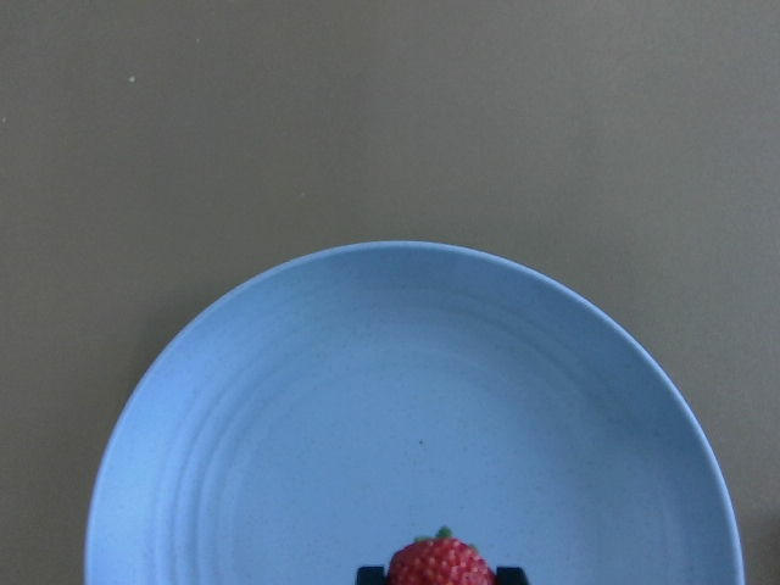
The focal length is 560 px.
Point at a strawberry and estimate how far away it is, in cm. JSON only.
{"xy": [443, 560], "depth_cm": 14.1}
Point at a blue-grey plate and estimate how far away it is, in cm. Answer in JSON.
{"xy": [374, 395], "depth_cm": 22.7}
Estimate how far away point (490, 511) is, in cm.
21.6
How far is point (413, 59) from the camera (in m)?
0.25
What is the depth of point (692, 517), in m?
0.20
